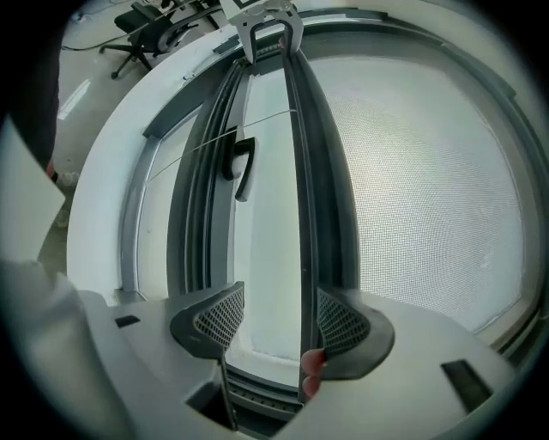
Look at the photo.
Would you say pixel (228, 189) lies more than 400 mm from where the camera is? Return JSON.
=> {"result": false}
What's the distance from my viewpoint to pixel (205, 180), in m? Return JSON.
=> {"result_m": 0.182}
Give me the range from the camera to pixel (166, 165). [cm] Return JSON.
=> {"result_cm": 46.6}
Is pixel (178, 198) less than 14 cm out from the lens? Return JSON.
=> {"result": false}
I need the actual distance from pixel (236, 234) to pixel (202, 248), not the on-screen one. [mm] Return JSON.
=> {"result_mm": 71}
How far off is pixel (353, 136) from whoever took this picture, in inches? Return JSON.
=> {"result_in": 7.1}
